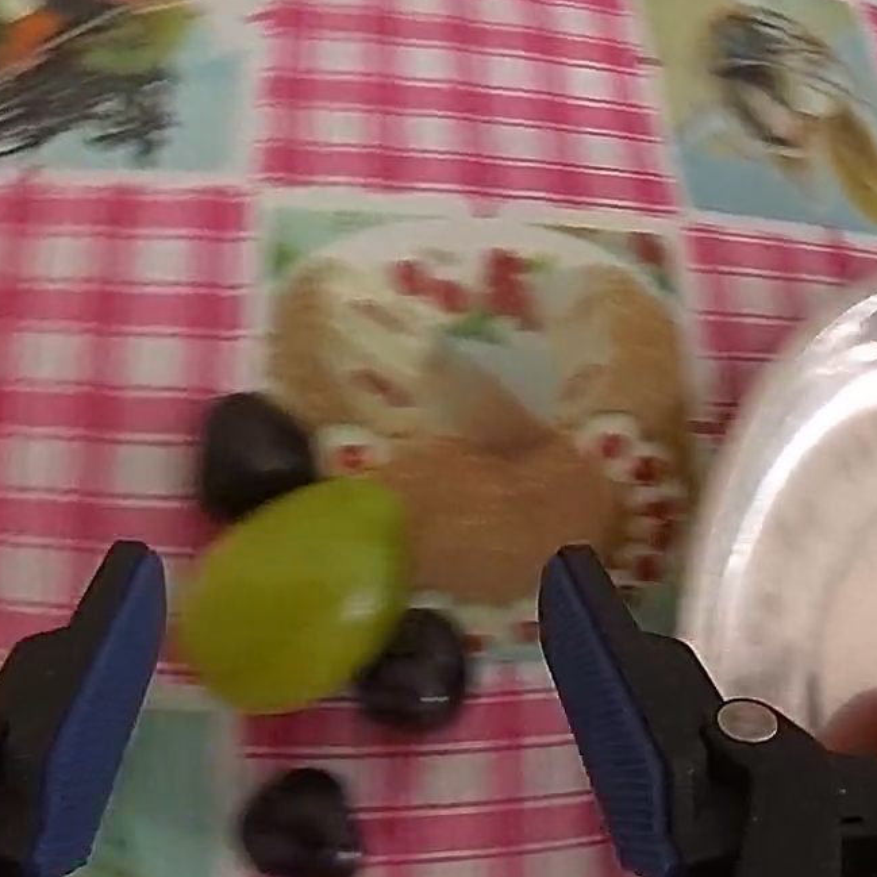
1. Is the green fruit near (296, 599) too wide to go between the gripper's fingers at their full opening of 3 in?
No.
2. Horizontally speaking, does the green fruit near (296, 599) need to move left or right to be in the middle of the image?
Right.
